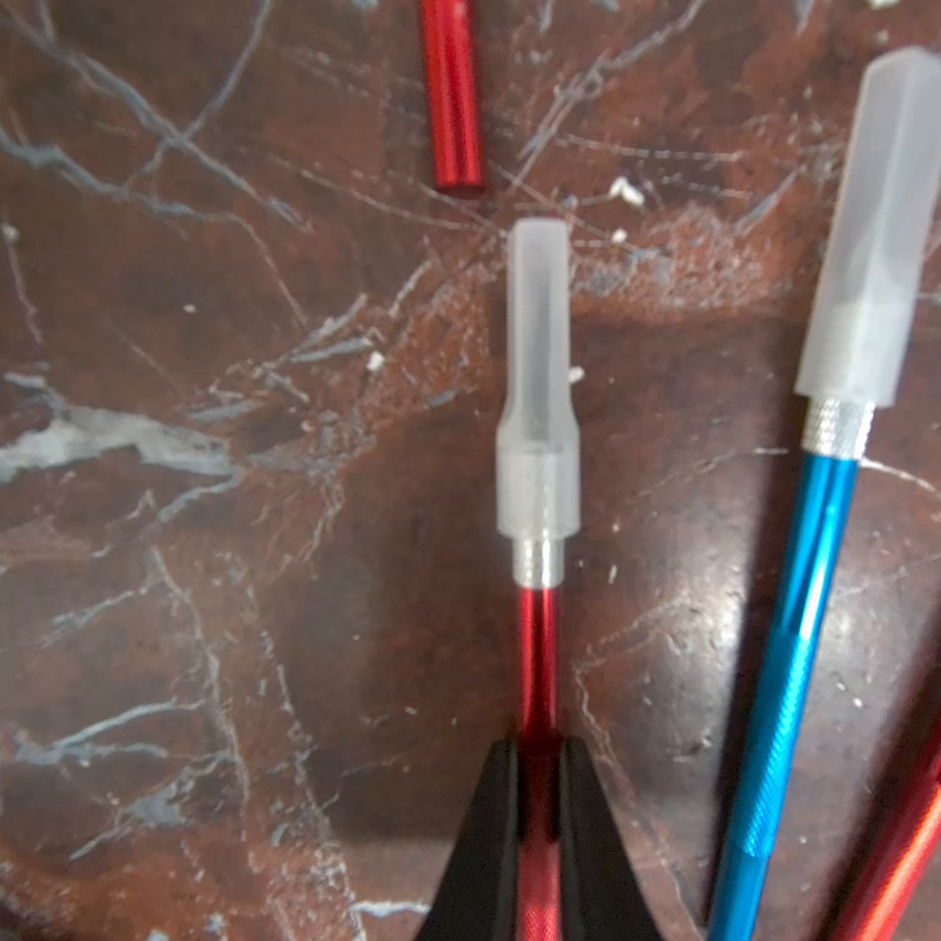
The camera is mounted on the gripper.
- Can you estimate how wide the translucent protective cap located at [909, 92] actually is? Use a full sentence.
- To grasp the translucent protective cap located at [909, 92], the gripper must open about 1.2 centimeters.
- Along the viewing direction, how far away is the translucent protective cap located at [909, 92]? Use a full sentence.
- From the viewpoint of this photo, the translucent protective cap located at [909, 92] is 6.6 centimeters away.
